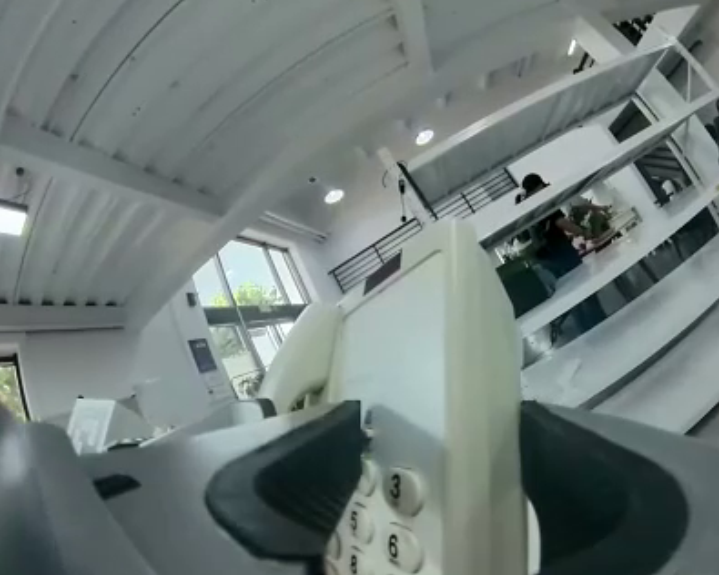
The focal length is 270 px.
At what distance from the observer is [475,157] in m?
1.28

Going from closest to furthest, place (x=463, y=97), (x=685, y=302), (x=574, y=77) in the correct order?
1. (x=685, y=302)
2. (x=574, y=77)
3. (x=463, y=97)

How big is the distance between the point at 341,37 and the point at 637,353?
2306 mm

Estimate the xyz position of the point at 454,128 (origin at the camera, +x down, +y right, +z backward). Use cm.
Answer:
(-372.5, 203.5, -549.3)

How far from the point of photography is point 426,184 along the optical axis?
1354 mm

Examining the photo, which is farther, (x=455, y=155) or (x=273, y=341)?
(x=273, y=341)

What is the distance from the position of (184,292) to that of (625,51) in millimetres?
5768

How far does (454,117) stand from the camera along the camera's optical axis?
215.74 inches

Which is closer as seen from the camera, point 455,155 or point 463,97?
point 455,155

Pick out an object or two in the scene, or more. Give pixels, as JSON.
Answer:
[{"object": "number keys", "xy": [405, 552]}]

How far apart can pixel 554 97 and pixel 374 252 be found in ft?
24.25

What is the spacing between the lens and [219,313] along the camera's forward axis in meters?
4.86

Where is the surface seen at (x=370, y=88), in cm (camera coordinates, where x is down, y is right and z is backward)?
(-148.0, 0.9, -178.9)

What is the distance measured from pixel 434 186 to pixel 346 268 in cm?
724.2

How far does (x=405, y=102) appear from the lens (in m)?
1.76

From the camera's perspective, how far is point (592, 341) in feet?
3.62

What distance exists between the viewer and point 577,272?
112.6 cm

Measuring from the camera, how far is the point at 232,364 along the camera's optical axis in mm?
4519
